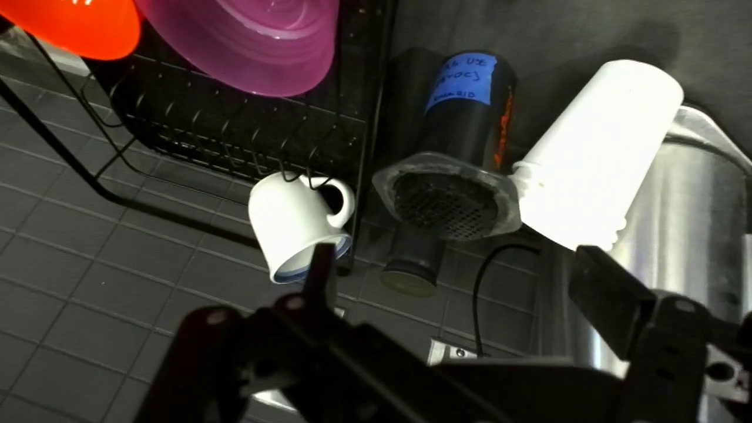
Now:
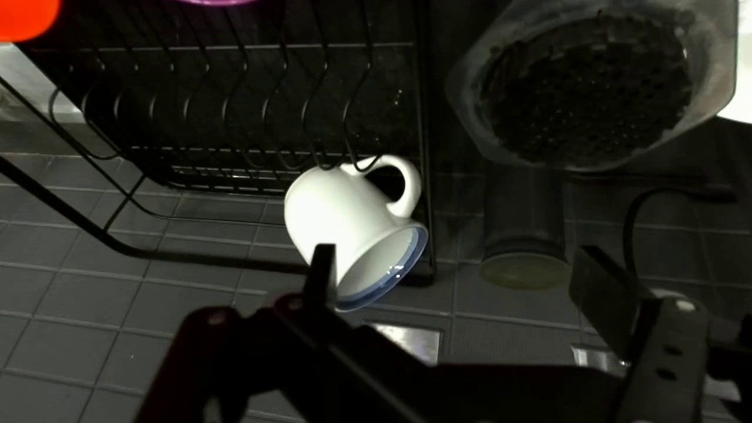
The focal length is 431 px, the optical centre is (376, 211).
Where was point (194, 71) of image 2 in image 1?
[205, 88]
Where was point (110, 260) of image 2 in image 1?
[91, 199]
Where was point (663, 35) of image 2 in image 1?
[481, 194]
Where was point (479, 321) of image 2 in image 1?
[374, 308]
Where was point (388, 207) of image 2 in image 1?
[328, 218]
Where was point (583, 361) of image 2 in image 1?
[436, 350]
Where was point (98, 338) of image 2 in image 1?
[74, 263]
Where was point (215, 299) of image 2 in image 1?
[178, 252]
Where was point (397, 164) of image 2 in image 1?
[341, 188]
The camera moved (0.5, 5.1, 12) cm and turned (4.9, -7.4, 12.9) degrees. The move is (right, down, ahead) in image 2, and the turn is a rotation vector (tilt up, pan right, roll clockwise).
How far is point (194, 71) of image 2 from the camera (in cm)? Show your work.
Match in image 1: (205, 88)
Lens distortion: small
With the camera's turn undone = (205, 88) rotated by (-4.9, 7.4, -12.9) degrees = (251, 164)
Disparity in y = 164 - 71 = 93 px
Pixels from centre = 164 - 211 = -47 px
Depth = (focal length * move down - pixels from centre * move ahead) / disparity = (431 * 5.1 - (-47) * 12) / 93 = (2198.1 - (-564)) / 93 = 2762.1 / 93 = 29.7 cm
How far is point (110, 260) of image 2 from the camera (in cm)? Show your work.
Match in image 1: (91, 199)
Lens distortion: small
With the camera's turn undone = (91, 199) rotated by (-4.9, 7.4, -12.9) degrees = (171, 289)
Disparity in x = 171 - 110 = 61 px
Pixels from centre = 171 - 376 = -205 px
Depth = (focal length * move right - pixels from centre * move ahead) / disparity = (431 * 0.5 - (-205) * 12) / 61 = (215.5 - (-2460)) / 61 = 2675.5 / 61 = 43.9 cm
